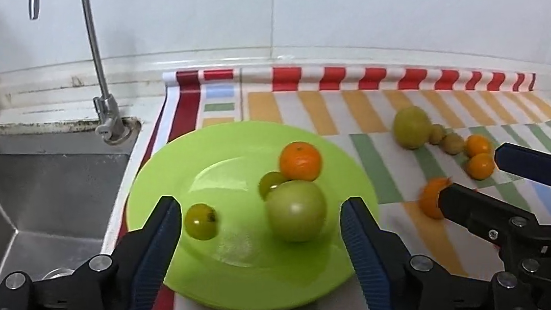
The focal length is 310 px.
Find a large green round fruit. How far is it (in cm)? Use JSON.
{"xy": [296, 204], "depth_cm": 22.5}
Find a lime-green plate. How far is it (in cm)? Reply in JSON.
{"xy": [243, 269], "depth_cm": 21.7}
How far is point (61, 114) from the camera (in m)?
0.41
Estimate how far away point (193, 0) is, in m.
0.39
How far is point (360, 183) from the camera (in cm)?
28.2
